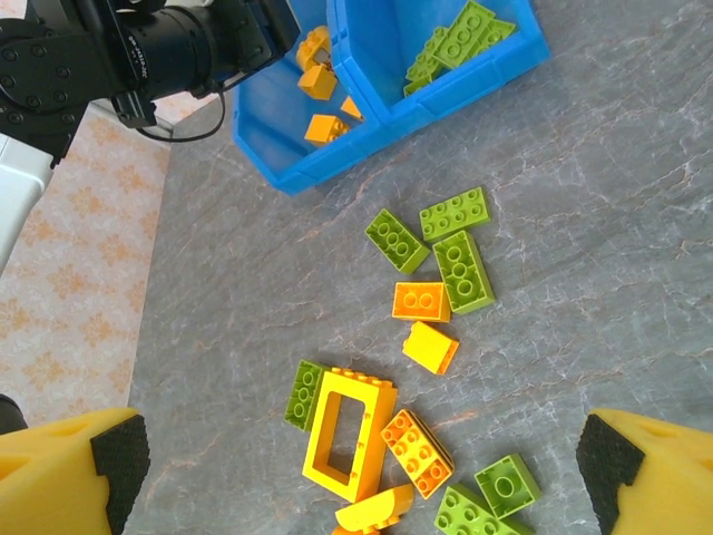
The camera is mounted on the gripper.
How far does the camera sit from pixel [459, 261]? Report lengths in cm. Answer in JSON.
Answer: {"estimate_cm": 37.3}
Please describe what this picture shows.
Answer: The picture shows green, orange and yellow toy building bricks scattered on a grey marble-patterned surface, with a blue compartmented container holding more bricks, part of a black robotic arm at the upper left, and yellow gripper fingers at the lower corners.
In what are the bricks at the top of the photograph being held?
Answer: In a blue divided container.
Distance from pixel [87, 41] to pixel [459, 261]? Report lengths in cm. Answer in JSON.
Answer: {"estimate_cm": 29.9}
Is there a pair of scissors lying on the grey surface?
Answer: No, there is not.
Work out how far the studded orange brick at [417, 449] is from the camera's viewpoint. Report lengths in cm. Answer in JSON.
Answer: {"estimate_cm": 35.1}
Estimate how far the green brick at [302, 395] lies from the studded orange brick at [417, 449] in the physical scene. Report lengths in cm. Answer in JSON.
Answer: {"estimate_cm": 13.8}
